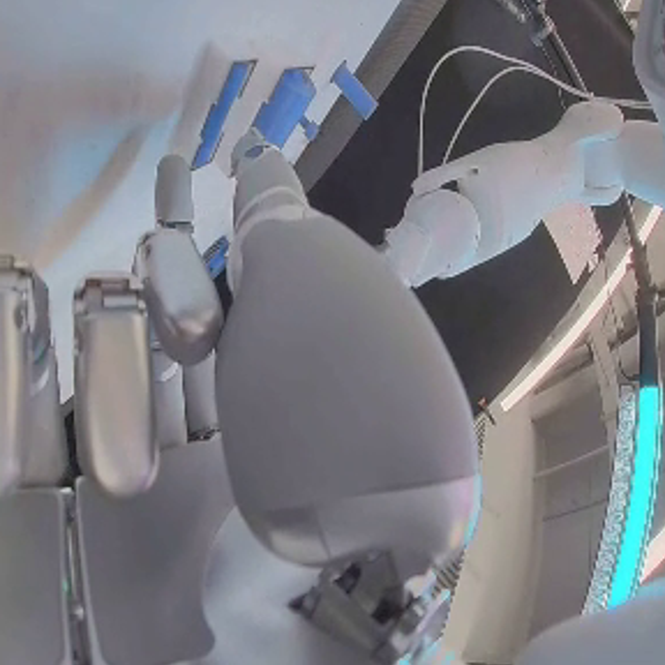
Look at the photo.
the depth at the spot at pixel (54, 61) (centimeters)?
4.4 cm
How far off is the spot at pixel (197, 24) from whoever took this picture (centimeters)?
8.0 cm
Please compare the spot at pixel (72, 197) and the spot at pixel (77, 111) and say which is nearer to the camera.
the spot at pixel (77, 111)
Please tell me the depth of the spot at pixel (398, 54) as seen from the camera. Use centimeters.
46.7 cm
Say the depth of the spot at pixel (40, 72). Use centimeters.
4.2 cm
